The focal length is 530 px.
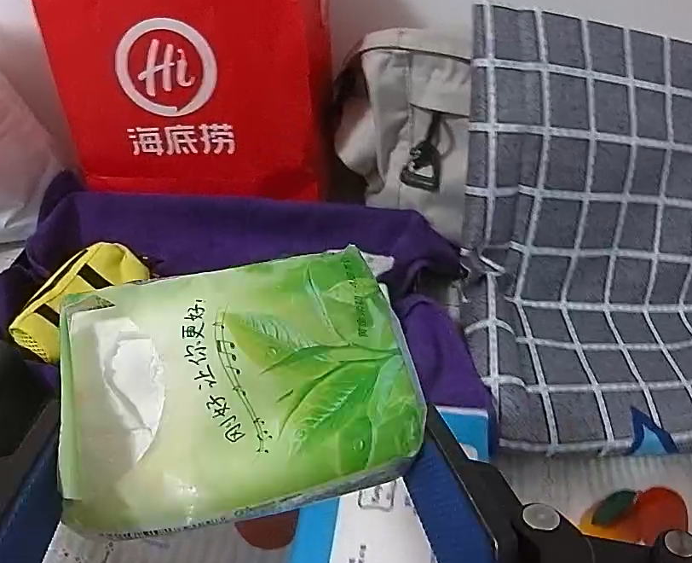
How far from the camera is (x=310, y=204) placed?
1.432 feet

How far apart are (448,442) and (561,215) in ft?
0.978

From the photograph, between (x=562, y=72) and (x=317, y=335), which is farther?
(x=562, y=72)

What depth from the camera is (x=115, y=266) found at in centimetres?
37.3

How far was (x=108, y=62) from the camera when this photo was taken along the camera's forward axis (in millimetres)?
369

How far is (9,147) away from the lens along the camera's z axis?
1.310 ft

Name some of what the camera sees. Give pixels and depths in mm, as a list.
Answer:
- green tissue pack (233,375): 102 mm

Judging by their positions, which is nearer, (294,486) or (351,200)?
(294,486)

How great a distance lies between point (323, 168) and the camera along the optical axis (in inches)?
17.45

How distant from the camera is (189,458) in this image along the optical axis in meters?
0.092

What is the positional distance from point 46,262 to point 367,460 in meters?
0.399

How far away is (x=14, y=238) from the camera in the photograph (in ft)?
1.438

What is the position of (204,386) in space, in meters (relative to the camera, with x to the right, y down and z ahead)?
(-0.027, 0.021, 0.100)

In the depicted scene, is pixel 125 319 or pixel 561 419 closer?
pixel 125 319

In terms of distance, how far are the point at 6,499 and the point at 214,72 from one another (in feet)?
1.203

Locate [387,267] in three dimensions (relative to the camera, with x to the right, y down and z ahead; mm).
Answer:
(29, -10, 363)

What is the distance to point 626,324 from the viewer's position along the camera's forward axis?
0.371 metres

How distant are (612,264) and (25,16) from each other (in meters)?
0.624
